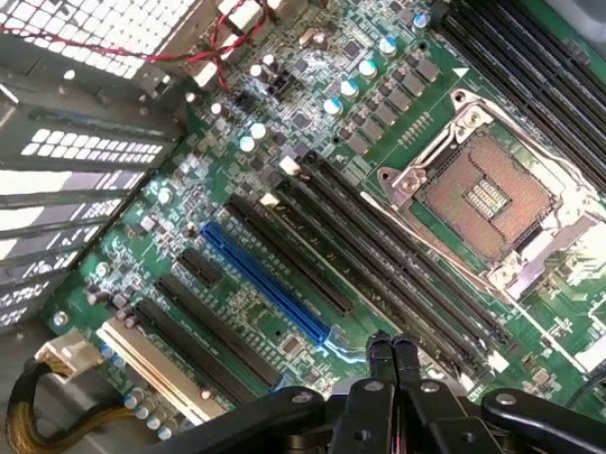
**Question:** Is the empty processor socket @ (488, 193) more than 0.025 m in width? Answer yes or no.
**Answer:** yes

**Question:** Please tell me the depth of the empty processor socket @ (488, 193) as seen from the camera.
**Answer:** 234 mm

